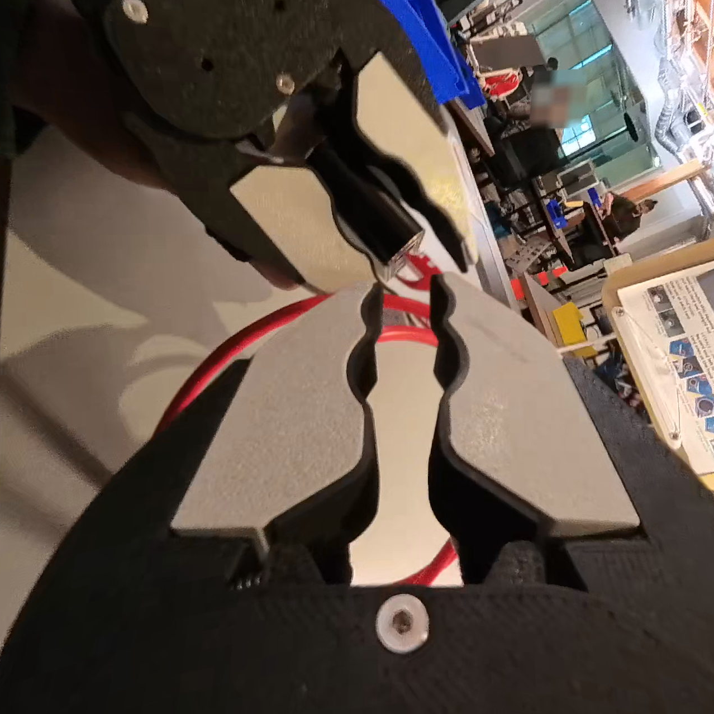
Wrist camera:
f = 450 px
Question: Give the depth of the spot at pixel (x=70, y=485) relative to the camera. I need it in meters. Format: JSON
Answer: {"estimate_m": 0.172}

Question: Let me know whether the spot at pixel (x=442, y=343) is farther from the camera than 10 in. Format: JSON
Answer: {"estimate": false}

